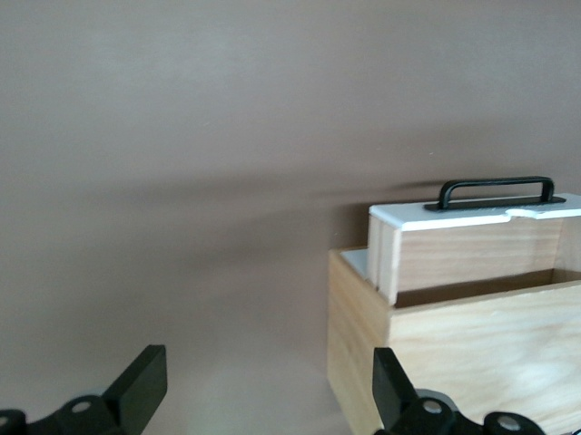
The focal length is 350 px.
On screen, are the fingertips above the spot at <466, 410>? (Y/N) Y.
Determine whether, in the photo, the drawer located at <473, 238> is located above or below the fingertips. Above.
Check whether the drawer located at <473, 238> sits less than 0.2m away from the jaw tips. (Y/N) N.
